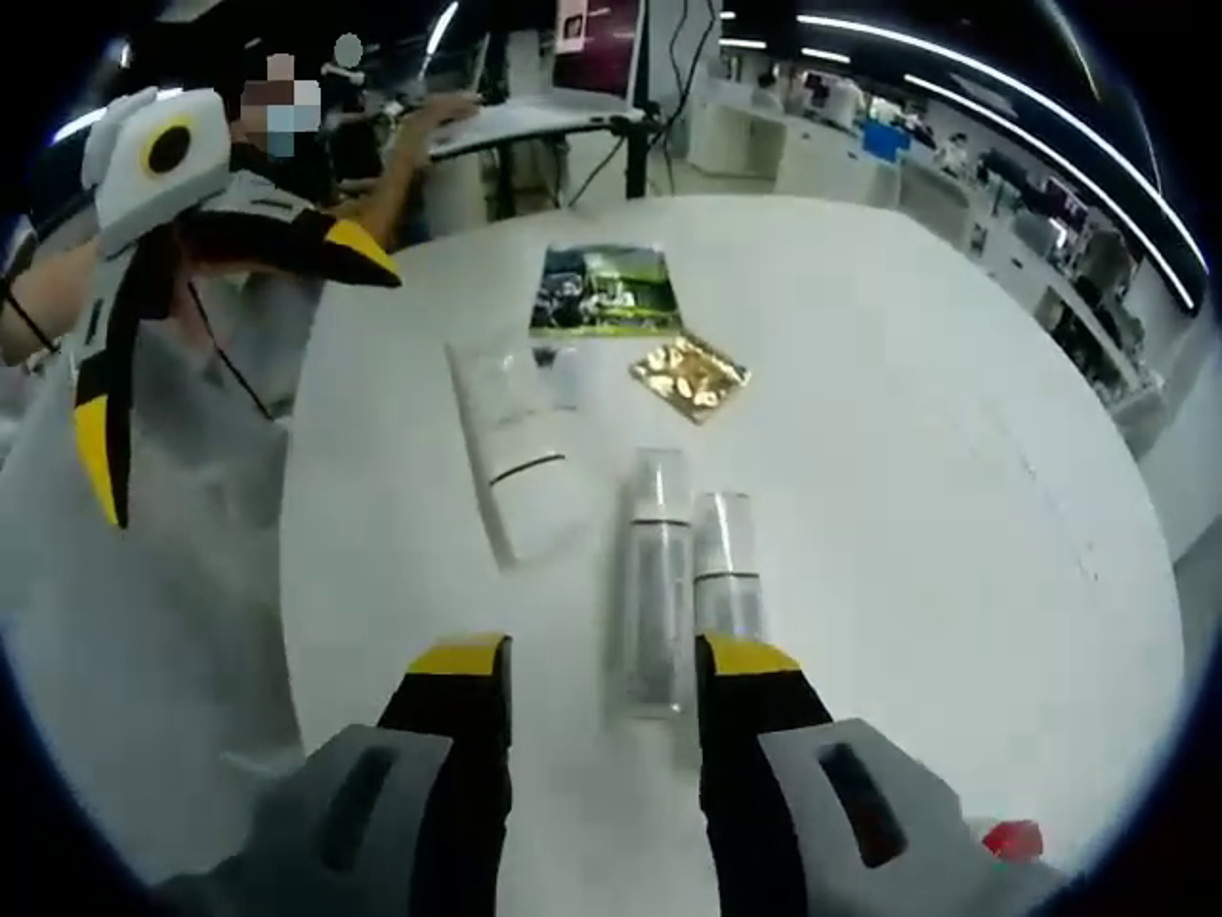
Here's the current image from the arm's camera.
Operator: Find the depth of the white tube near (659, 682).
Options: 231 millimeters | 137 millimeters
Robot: 137 millimeters
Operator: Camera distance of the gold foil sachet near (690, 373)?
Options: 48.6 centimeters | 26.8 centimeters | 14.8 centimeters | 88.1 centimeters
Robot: 26.8 centimeters
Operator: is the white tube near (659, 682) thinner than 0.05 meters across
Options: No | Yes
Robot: Yes
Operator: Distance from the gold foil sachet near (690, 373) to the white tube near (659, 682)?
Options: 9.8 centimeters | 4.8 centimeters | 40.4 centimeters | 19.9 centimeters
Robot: 19.9 centimeters
